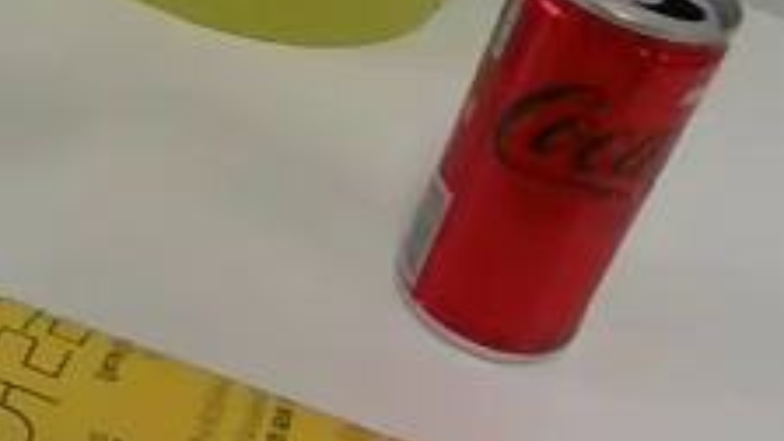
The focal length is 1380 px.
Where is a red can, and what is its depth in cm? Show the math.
Position in the image: (589, 71)
Opposite edges: (466, 101), (650, 186)
Apparent size = sqrt((650 - 466)^2 + (186 - 101)^2) = 203 px
Real size ≈ 4.8 cm
Depth = focal length * real size / apparent size = 1380 * 4.8 / 203 = 32.6 cm
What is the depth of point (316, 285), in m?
0.369
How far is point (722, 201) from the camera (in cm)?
45.7
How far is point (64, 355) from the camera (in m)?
0.234
